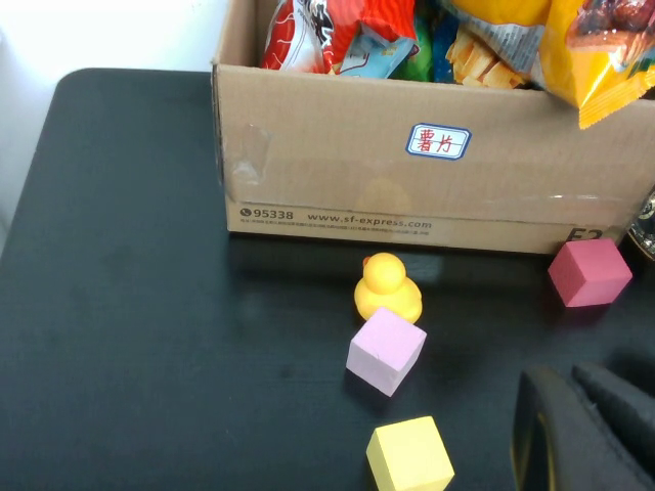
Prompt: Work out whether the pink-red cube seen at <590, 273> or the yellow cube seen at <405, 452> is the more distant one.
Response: The pink-red cube

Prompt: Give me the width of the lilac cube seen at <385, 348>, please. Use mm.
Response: 40 millimetres

